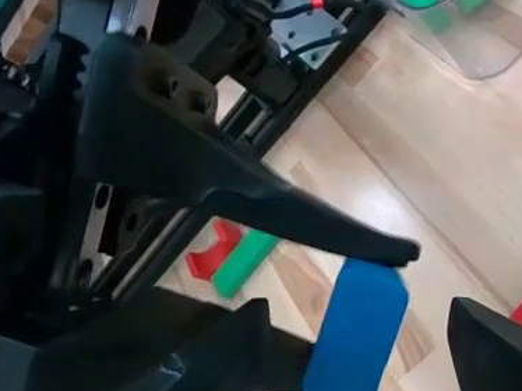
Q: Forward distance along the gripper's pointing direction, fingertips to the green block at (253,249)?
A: 0.327 meters.
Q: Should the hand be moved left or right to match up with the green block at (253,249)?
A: Left.
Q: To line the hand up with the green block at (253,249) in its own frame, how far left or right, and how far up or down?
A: Left by 0.085 meters and down by 0.109 meters.
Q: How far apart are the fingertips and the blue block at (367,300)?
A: 0.015 meters.
